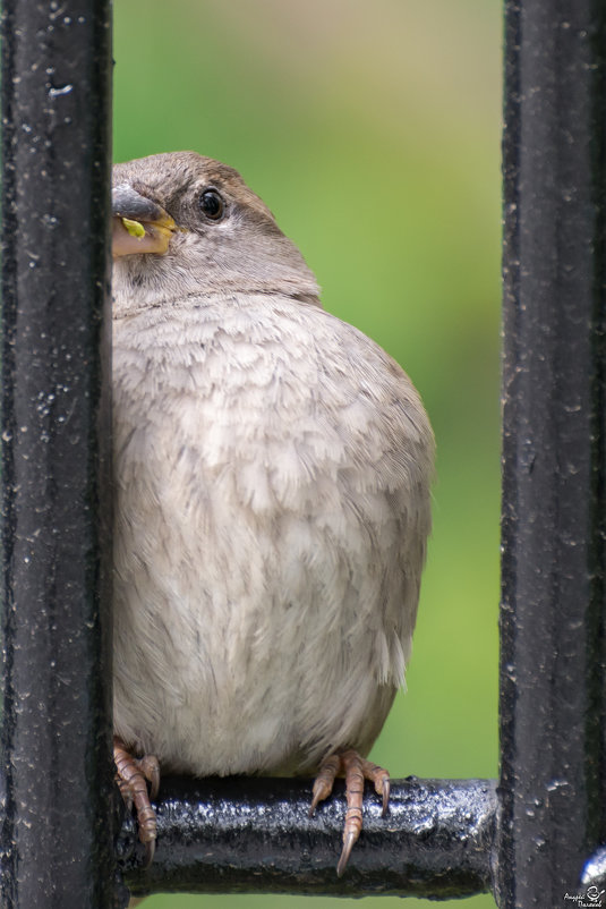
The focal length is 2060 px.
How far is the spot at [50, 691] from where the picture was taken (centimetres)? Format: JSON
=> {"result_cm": 24.8}
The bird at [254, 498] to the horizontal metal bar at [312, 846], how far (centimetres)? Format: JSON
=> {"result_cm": 5.5}
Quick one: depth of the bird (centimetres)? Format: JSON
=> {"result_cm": 30.3}
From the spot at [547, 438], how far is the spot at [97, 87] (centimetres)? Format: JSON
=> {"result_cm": 6.6}
